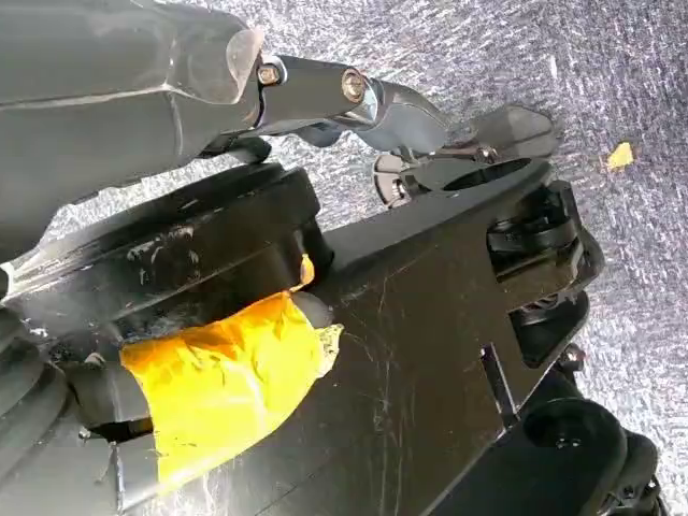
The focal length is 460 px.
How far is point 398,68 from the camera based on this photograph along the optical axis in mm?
582

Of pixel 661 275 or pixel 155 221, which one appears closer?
pixel 155 221

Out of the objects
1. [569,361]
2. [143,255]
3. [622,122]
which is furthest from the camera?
[622,122]

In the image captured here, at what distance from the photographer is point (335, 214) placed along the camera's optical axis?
2.292 ft

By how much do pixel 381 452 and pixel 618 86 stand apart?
517 millimetres

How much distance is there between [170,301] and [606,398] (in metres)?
0.702

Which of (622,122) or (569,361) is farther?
(622,122)

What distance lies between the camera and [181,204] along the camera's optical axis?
0.125 meters

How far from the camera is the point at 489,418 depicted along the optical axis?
0.577 feet

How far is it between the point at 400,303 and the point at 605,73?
48.6 centimetres

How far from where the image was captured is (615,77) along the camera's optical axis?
19.62 inches

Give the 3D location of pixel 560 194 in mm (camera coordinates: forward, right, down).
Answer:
(207, 96, -28)

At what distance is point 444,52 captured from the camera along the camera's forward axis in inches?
21.79

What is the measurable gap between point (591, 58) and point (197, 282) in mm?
536

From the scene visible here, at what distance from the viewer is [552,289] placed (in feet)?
0.628

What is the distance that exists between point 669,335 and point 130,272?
2.189 ft

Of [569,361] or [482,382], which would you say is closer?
[482,382]

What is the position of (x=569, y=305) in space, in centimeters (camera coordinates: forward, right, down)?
(22.0, 10.7, 2.3)

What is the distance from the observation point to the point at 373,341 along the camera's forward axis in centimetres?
14.4

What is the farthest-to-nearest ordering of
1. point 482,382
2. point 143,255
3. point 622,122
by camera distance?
point 622,122
point 482,382
point 143,255

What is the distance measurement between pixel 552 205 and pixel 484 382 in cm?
8.9

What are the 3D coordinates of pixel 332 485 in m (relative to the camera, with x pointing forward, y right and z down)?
(0.135, -0.003, 0.067)

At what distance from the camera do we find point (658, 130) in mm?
502
